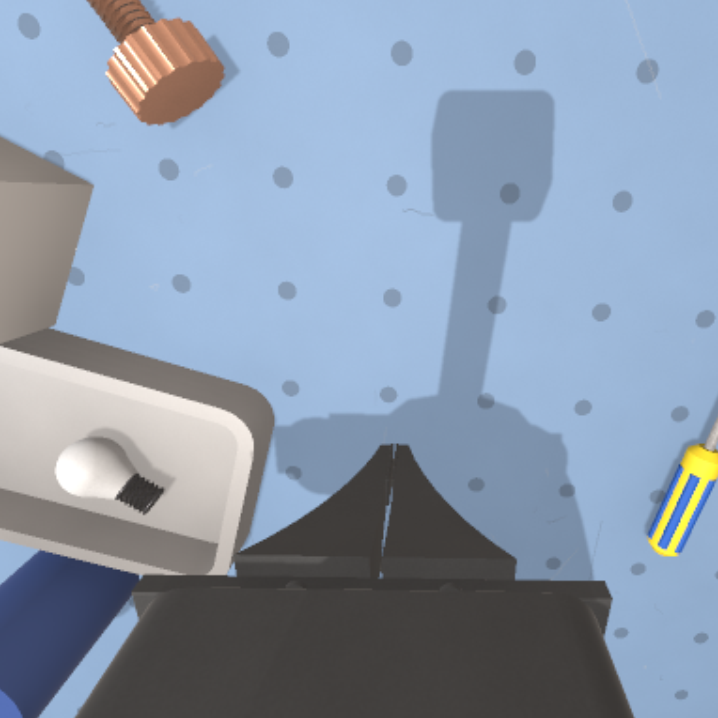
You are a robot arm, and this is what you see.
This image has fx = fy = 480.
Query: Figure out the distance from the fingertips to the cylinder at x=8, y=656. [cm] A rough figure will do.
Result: About 14 centimetres.
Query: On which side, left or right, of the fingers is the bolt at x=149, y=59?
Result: Left.
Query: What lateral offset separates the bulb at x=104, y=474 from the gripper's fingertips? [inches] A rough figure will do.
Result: 4 inches to the left.
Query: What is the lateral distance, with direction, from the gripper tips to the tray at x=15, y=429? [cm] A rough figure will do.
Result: 15 centimetres to the left.
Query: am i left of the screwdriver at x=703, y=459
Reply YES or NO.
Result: YES.
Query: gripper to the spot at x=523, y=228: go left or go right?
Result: Right.
